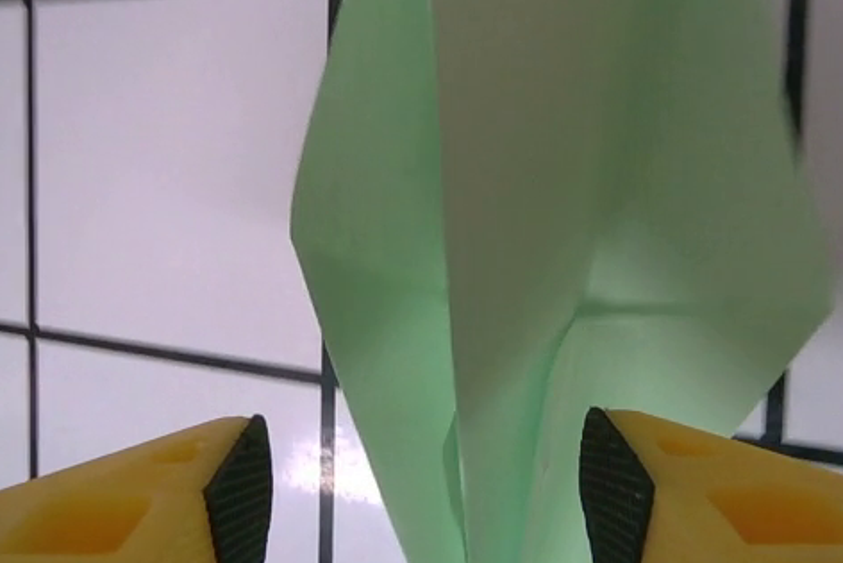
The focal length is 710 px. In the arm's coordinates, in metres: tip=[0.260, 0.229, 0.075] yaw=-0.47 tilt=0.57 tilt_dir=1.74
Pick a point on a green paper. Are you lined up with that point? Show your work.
Green paper: pixel (556, 217)
Spot straight below the gripper: (540, 330)
Error right in the image: about 0.003 m
Error up in the image: about 0.026 m
Image right, in the arm's axes = (cos(yaw), sin(yaw)) = (cos(-0.47), sin(-0.47)) = (0.892, -0.453)
Image up, in the arm's axes = (-sin(yaw), cos(yaw)) = (0.453, 0.892)
Move = error right * image right + error up * image up = 0.003 * (0.892, -0.453) + 0.026 * (0.453, 0.892) = (0.014, 0.022) m
Goal = tip + move = (0.260, 0.229) + (0.014, 0.022) = (0.274, 0.251) m
Distance to move = sqrt(0.014^2 + 0.022^2) = 0.026 m
Lined up (within 0.02 m)? 0.026 >= 0.02, so no
